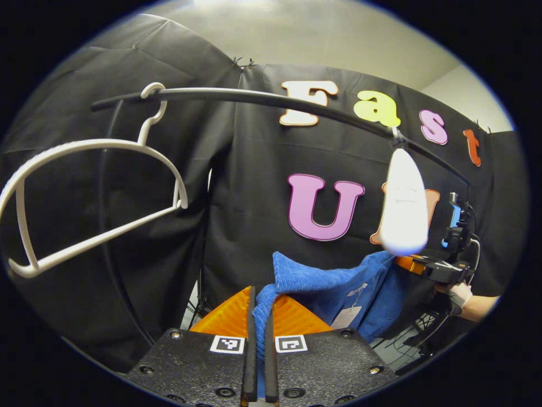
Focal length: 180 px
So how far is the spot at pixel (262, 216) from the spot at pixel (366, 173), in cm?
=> ~48 cm
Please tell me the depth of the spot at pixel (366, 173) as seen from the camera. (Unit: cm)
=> ~65 cm
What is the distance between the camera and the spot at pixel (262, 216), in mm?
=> ~765 mm
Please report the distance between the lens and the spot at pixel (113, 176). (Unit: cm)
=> ~35 cm
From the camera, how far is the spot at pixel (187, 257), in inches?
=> ~27 in
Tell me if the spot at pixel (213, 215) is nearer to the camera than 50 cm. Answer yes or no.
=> no
